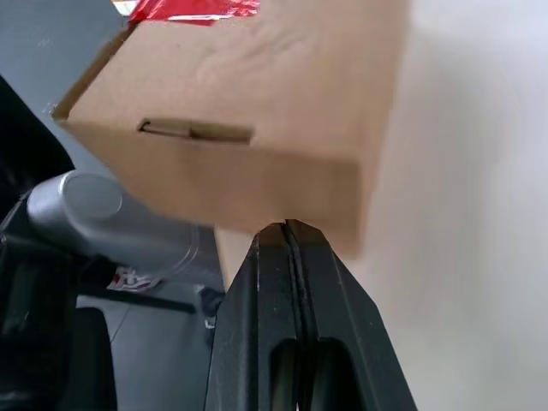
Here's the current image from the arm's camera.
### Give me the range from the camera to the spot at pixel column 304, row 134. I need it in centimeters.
Roughly 8 centimeters

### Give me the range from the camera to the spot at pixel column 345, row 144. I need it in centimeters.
Roughly 8 centimeters

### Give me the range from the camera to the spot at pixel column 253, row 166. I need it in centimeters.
Roughly 9 centimeters

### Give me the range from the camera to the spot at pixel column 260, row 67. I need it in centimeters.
Roughly 9 centimeters

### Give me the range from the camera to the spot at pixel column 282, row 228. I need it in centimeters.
Roughly 8 centimeters

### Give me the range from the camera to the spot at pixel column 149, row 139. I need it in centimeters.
Roughly 9 centimeters

